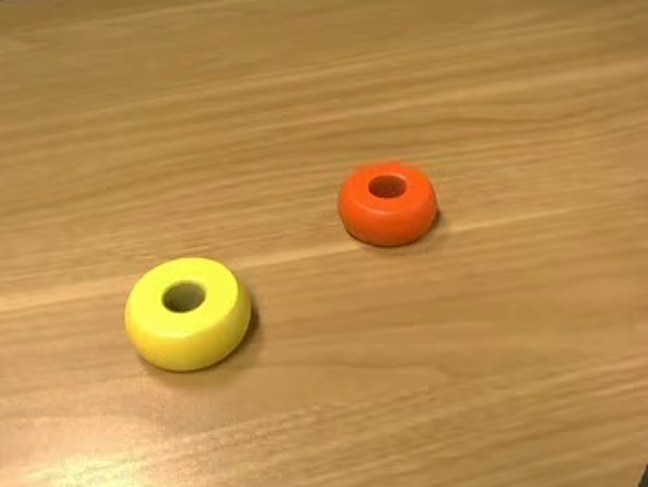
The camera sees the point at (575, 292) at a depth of 294mm.
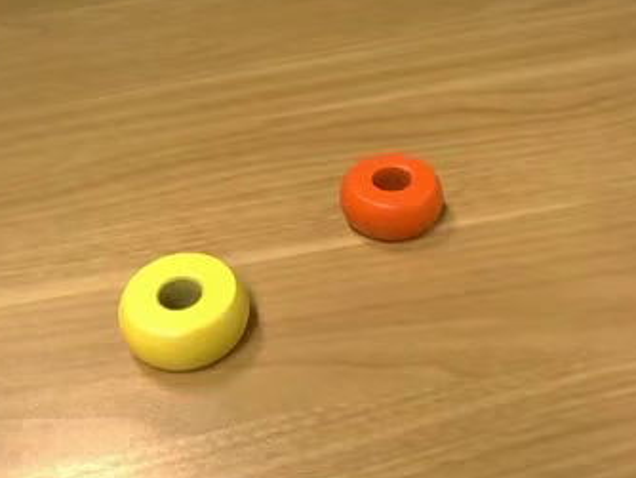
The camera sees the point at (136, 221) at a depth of 338mm.
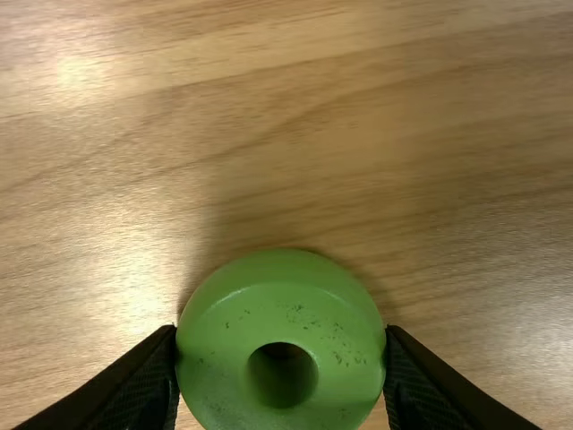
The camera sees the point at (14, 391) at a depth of 104mm.
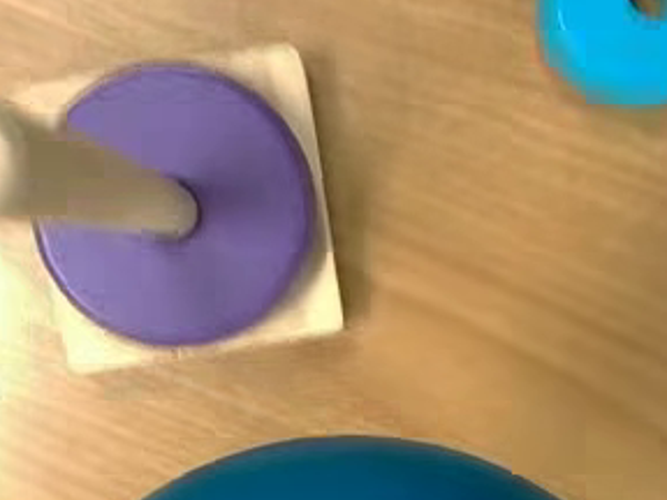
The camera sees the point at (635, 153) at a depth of 289mm.
